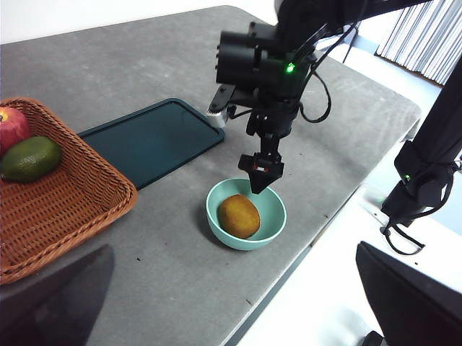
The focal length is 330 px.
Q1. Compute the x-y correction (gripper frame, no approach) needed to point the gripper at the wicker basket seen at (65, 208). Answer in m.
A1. Left 0.243 metres, then down 0.138 metres.

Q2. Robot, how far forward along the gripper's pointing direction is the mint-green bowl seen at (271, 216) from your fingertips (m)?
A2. 0.345 metres.

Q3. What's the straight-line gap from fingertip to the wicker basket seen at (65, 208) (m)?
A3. 0.420 metres.

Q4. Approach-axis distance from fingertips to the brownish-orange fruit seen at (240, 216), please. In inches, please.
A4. 12.6 inches.

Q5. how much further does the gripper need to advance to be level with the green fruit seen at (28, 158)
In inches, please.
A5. 12.9 inches.

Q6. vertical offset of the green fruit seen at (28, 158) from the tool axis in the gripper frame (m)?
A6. Down 0.069 metres.

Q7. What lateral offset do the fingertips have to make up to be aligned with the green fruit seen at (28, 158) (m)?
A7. Left 0.287 metres.

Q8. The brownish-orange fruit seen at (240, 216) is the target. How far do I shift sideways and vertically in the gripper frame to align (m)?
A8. Right 0.004 metres, then down 0.156 metres.

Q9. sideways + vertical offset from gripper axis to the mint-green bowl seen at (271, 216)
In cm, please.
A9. Right 5.3 centimetres, then down 16.9 centimetres.

